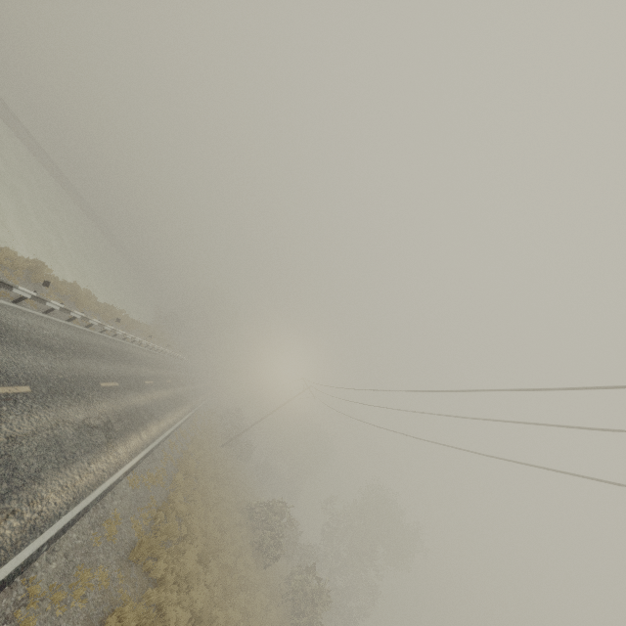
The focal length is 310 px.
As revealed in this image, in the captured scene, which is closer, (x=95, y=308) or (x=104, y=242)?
(x=95, y=308)

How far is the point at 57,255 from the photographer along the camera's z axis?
23.3 meters

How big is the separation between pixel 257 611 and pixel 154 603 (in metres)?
9.11

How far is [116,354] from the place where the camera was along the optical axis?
1920 cm

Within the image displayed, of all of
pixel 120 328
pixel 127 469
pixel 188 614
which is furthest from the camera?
pixel 120 328

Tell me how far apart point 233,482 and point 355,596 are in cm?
2066

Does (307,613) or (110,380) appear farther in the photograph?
(307,613)

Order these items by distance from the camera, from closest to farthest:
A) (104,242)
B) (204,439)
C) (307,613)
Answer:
(307,613) → (204,439) → (104,242)

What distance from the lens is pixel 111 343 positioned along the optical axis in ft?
64.9

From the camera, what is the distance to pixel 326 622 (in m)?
29.5

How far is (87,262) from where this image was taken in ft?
105

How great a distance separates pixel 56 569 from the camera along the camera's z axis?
22.2ft

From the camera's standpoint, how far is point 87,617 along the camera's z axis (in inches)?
268

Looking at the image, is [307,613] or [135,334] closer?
[307,613]

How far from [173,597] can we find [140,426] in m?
7.84

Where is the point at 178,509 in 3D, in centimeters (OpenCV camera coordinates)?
(-596, 869, 1388)

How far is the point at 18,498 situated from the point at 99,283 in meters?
29.8

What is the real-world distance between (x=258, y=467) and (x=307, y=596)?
3018 centimetres
